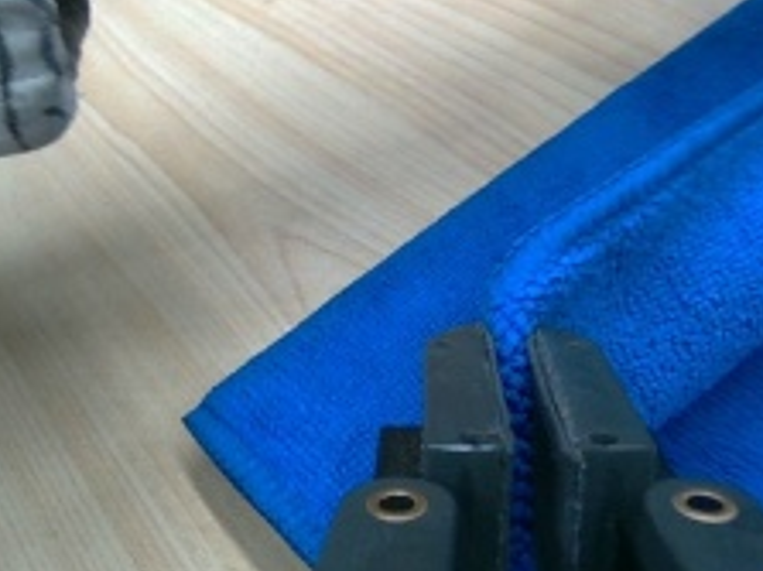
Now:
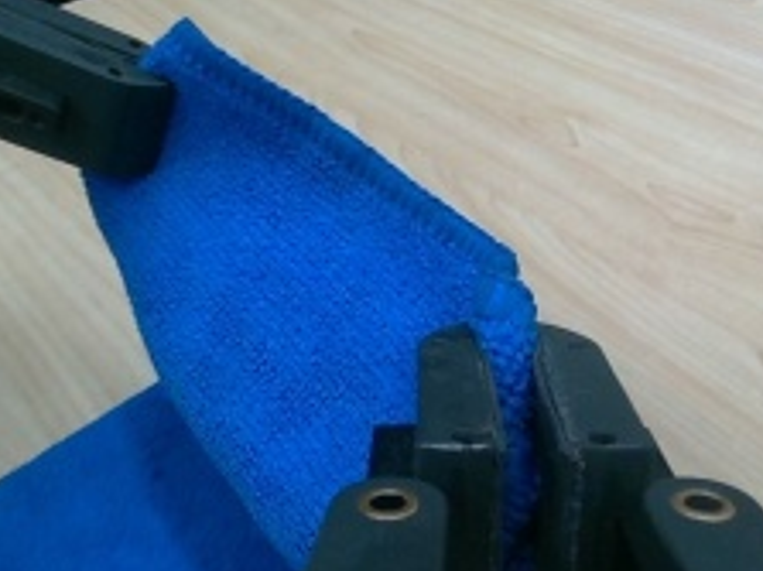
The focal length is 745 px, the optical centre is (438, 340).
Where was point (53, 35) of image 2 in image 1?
moved
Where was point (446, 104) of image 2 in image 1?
out of view
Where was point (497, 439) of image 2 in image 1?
on the gripper
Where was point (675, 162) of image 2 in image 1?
out of view
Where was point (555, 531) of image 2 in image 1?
on the gripper
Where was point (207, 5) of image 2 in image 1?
out of view
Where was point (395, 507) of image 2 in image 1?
on the gripper
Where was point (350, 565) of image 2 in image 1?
on the gripper
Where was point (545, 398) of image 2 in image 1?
on the gripper
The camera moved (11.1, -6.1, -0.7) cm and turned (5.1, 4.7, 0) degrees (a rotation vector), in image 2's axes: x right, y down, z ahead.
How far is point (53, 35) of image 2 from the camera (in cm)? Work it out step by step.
Match in image 1: it moved, so can't triangulate
Estimated depth ≈ 14.7 cm
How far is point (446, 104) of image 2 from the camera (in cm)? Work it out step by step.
Match in image 1: out of view, so can't triangulate
Estimated depth ≈ 34.4 cm
